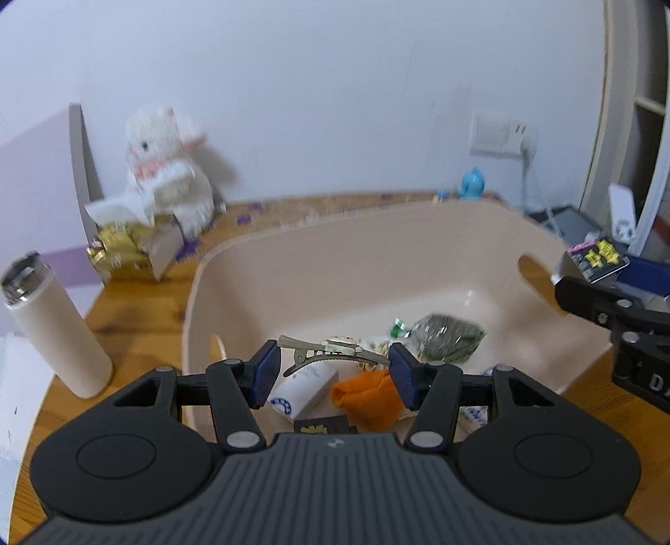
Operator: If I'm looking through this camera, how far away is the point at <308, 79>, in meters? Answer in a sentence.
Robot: Relative to the camera, the point at <308, 79> sits at a depth of 0.457 meters.
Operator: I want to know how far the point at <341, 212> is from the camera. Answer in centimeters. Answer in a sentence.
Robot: The range from the camera to the point at <341, 212> is 52.9 centimeters.
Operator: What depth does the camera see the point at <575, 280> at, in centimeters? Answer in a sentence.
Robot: The point at <575, 280> appears at a camera distance of 11.8 centimeters.
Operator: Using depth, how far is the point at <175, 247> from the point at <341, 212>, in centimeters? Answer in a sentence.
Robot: The vector from the point at <175, 247> to the point at <341, 212> has a length of 27.9 centimeters.
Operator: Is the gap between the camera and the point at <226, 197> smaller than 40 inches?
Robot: Yes.
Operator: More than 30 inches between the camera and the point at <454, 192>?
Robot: No.
